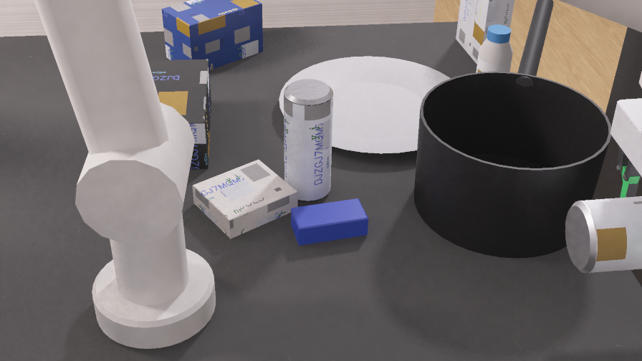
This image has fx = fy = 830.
- what is distance of the block located at column 329, row 221 to the camera
- The camera sees the block located at column 329, row 221 at a depth of 87.1 cm.
- Say which is more distant from the camera: the spot at column 121, row 146 or the box located at column 244, row 198.
- Depth comparison of the spot at column 121, row 146 and the box located at column 244, row 198: the farther is the box located at column 244, row 198.
- What's the camera depth reading for the spot at column 158, row 56?
- Seen from the camera, the spot at column 158, row 56 lies at a depth of 122.2 cm.
- What's the camera's distance to the pot located at column 511, row 137?
- The pot located at column 511, row 137 has a depth from the camera of 100.0 cm.
- Ranking the spot at column 251, row 246 and the spot at column 200, row 39 by distance from the camera, which comes out farther?
- In this photo, of the spot at column 251, row 246 and the spot at column 200, row 39, the more distant one is the spot at column 200, row 39.
- Is it the spot at column 482, row 97 or the spot at column 468, row 7 that's farther from the camera?
- Of the spot at column 482, row 97 and the spot at column 468, row 7, the more distant from the viewpoint is the spot at column 468, row 7.
- What distance separates the spot at column 496, row 304 from the camera?
- The range from the camera to the spot at column 496, row 304 is 80.9 cm.
- Not the pixel distance, the real one: how far is the box located at column 244, row 198 from the pot located at column 511, row 137?
- The actual distance between the box located at column 244, row 198 and the pot located at column 511, row 137 is close to 33.8 cm.
